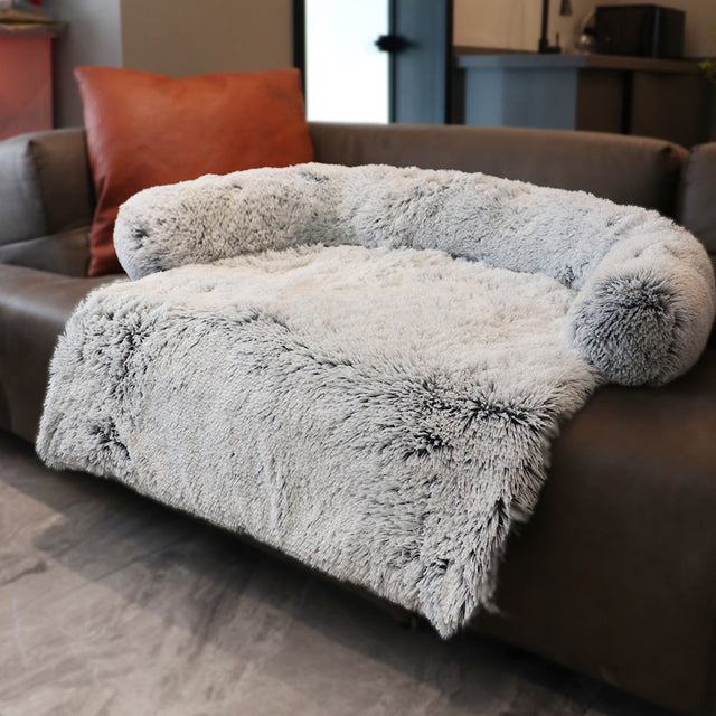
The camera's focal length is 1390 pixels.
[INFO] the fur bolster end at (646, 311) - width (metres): 0.18
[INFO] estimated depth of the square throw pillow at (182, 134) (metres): 2.66
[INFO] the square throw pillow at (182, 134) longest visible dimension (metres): 0.42
